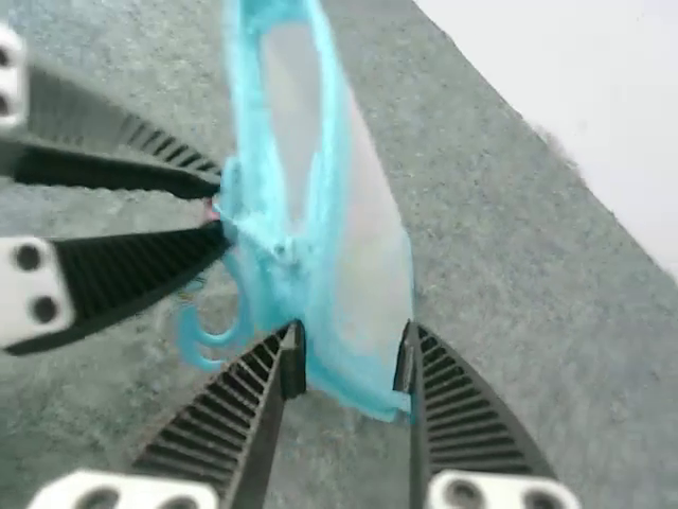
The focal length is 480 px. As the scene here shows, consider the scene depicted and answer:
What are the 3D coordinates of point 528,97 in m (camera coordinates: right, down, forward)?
(0.170, -0.150, 0.455)

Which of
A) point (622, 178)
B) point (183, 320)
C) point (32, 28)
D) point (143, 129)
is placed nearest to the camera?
point (143, 129)

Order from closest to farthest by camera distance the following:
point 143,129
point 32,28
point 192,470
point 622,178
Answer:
point 192,470
point 143,129
point 32,28
point 622,178

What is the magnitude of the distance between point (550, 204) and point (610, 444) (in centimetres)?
20.0

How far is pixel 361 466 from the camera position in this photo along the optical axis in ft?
0.907

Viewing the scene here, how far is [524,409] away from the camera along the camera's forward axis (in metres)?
0.337

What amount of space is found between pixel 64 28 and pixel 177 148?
0.293m

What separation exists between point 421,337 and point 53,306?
8.4 centimetres

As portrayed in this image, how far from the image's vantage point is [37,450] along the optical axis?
23.0cm

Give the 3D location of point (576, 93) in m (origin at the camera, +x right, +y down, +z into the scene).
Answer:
(0.202, -0.142, 0.425)

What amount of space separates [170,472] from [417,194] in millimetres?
329

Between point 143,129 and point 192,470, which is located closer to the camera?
point 192,470

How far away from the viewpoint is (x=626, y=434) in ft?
1.164

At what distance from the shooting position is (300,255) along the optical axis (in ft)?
0.441

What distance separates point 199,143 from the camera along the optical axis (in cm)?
33.1

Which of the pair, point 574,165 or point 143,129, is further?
point 574,165

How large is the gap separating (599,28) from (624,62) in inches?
1.34

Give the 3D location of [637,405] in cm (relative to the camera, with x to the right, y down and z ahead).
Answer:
(22.1, 11.5, 36.7)

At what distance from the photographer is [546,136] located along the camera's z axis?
1.509ft

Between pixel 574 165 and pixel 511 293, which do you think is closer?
pixel 511 293

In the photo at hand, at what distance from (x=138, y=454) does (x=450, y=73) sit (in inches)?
17.69

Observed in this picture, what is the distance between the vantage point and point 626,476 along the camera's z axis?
1.117 ft

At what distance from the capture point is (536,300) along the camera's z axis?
1.243 feet
